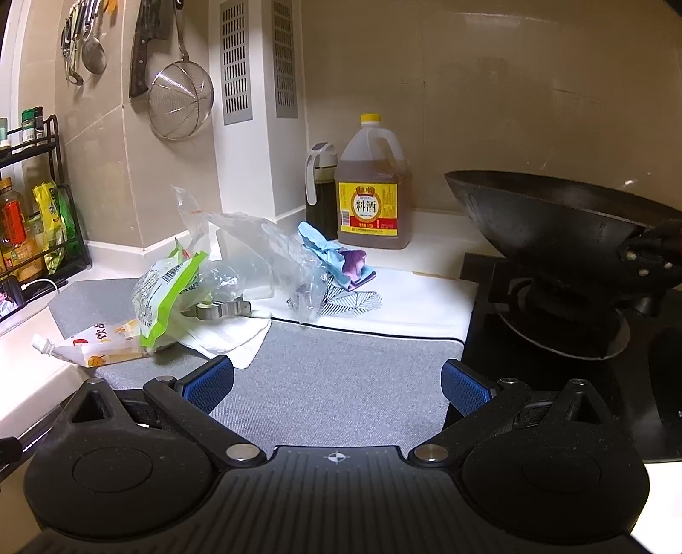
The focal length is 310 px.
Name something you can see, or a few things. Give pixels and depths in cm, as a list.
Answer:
- cooking-wine jug [373, 192]: 54.1 cm
- black wok [563, 222]: 17.8 cm
- dark dispenser [322, 192]: 60.8 cm
- grey mat [341, 384]: 25.4 cm

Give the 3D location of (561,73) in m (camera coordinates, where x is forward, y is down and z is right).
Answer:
(0.411, -0.417, 0.439)

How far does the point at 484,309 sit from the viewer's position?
36.0 centimetres

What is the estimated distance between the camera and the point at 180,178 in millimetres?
575

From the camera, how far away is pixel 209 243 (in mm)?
320

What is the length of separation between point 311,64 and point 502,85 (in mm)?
415

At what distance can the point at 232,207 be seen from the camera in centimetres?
68.0

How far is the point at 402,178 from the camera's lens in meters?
0.538

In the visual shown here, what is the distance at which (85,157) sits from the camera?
1.654 ft

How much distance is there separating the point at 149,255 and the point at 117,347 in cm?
31.8

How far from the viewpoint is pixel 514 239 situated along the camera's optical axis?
232 millimetres

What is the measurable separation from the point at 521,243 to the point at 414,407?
0.154 m

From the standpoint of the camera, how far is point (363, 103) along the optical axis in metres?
0.602

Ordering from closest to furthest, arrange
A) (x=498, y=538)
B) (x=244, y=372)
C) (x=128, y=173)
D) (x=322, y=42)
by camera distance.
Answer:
(x=498, y=538) → (x=244, y=372) → (x=128, y=173) → (x=322, y=42)

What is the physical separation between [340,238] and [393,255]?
11.6 centimetres

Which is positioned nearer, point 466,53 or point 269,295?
point 269,295

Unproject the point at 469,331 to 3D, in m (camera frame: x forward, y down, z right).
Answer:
(0.321, 0.050, 0.140)
